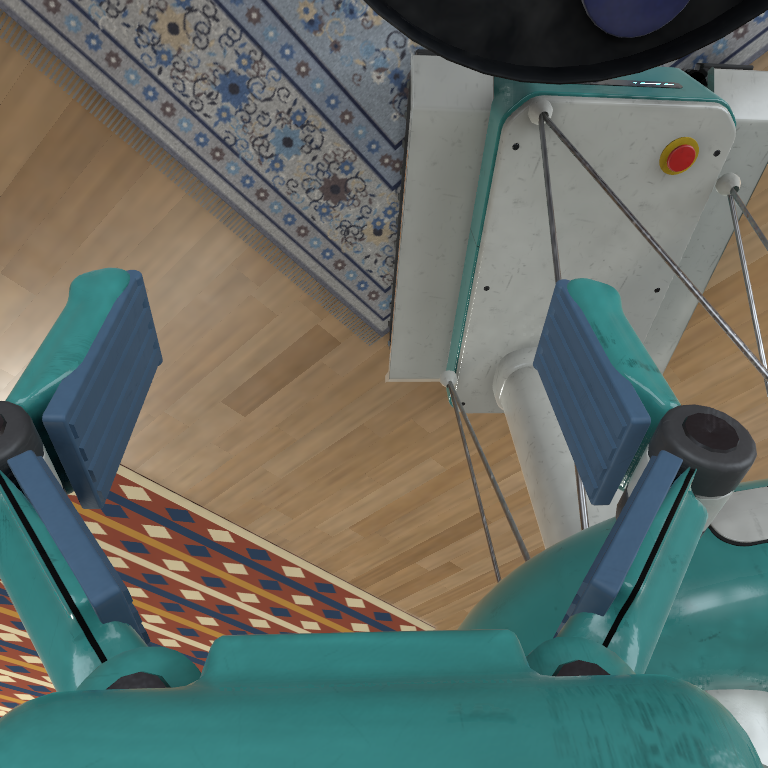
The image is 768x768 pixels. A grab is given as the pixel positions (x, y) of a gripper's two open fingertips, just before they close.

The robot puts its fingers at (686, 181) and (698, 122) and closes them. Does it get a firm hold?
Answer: No

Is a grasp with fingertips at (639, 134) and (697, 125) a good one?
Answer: No

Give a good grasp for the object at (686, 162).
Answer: [[660, 173], [698, 137]]

